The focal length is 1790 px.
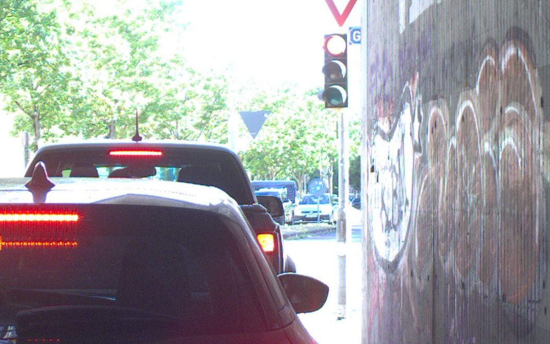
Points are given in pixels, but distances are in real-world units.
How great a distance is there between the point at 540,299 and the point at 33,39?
5231 cm

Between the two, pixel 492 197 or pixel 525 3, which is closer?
pixel 525 3

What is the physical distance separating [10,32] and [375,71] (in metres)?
41.7

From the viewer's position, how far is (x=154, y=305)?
14.9 ft

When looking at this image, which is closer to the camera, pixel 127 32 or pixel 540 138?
pixel 540 138

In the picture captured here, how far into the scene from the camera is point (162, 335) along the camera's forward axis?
4.39 m

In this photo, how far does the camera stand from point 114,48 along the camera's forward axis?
67.4 metres

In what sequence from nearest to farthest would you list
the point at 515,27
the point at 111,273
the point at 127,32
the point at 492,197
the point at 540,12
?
the point at 111,273, the point at 540,12, the point at 515,27, the point at 492,197, the point at 127,32

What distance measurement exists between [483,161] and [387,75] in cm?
468

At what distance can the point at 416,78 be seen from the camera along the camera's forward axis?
44.5ft

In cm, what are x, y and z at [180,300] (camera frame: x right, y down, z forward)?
(-25, 33, 466)

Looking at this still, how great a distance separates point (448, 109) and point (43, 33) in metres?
48.9

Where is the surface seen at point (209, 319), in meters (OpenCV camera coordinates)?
(-0.16, 0.36, 4.47)

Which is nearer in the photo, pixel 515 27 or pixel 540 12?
pixel 540 12

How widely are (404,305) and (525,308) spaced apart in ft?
15.7

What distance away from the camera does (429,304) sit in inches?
503

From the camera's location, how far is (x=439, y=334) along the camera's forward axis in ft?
40.3

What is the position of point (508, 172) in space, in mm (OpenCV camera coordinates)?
(1286, 1, 9944)

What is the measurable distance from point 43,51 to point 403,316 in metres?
47.2

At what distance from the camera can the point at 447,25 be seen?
12.1m

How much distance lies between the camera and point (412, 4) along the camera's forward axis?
1374 cm

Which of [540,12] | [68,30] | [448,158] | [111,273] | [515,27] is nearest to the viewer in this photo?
[111,273]

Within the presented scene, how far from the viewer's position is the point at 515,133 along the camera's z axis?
9762 millimetres
